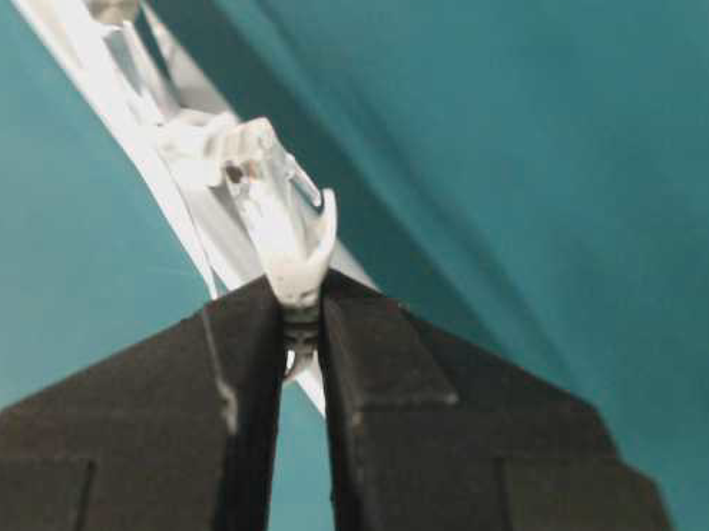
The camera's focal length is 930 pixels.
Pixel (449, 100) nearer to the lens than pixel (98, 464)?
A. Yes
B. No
B
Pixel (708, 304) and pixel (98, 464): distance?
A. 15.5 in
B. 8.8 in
B
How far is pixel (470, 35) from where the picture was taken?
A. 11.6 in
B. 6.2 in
A
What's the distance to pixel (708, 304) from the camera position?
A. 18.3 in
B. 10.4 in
B
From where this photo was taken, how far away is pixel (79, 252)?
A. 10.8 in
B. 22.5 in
A
